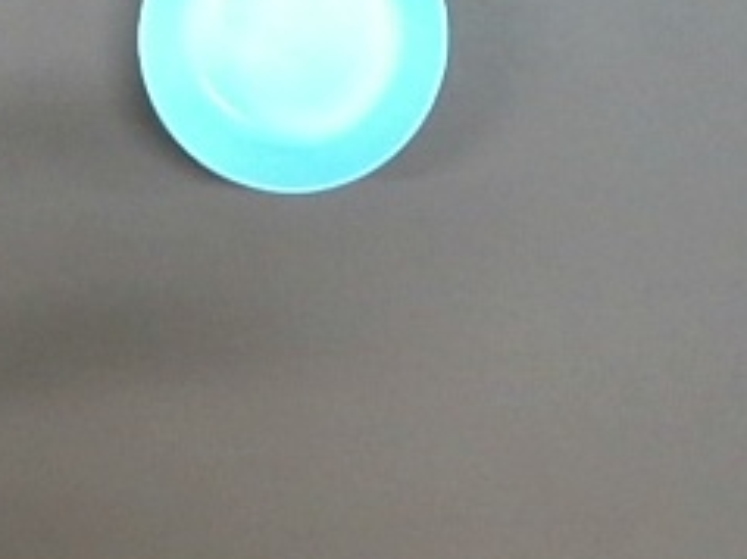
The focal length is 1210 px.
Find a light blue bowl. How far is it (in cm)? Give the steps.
Pixel: (295, 4)
Edges: (139, 39), (445, 39)
Span in the image = 445 - 139 = 306 px
Actual span: about 12.1 cm
Distance from the camera = focal length * actual span / span in the image = 1210 * 12.1 / 306 = 47.8 cm
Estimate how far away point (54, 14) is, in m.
0.513
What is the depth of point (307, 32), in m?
0.501
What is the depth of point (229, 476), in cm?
55.3
